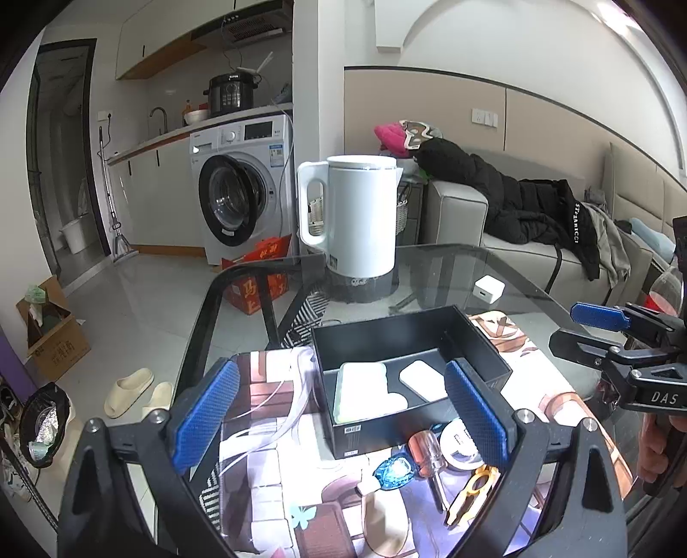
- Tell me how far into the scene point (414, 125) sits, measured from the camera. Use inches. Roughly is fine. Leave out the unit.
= 49
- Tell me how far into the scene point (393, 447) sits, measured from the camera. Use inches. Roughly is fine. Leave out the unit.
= 9
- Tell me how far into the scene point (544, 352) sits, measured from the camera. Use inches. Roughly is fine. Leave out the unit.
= 12
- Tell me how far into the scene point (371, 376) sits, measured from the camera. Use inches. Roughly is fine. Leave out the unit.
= 11
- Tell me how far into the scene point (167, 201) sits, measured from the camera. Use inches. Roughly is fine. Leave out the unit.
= 57
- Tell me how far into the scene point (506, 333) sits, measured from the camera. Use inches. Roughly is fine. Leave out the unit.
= 14
